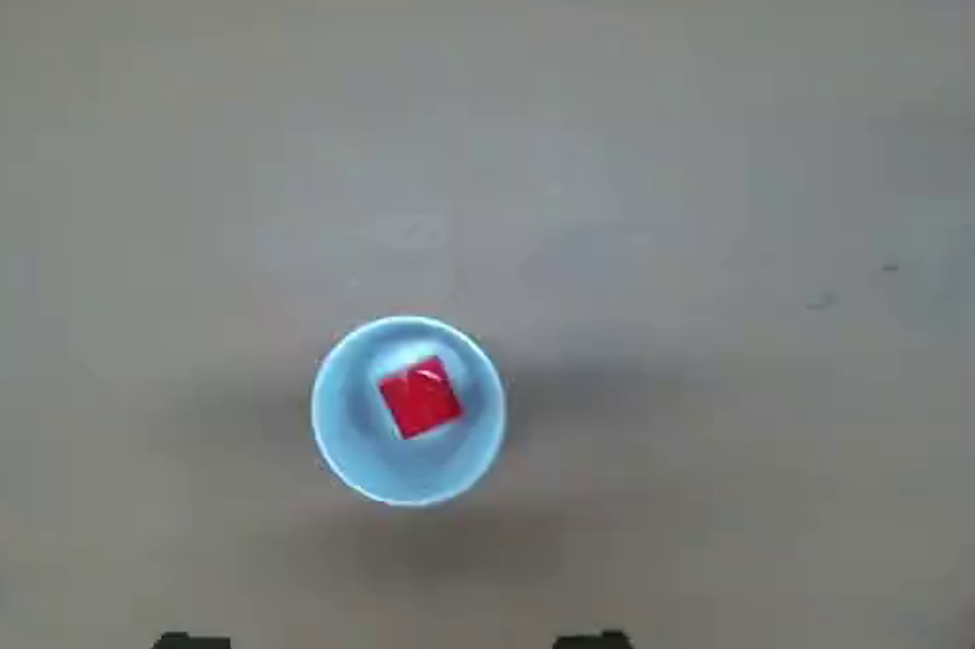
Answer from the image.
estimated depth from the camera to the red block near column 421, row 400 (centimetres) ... 33.7
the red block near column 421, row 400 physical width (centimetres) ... 3.1
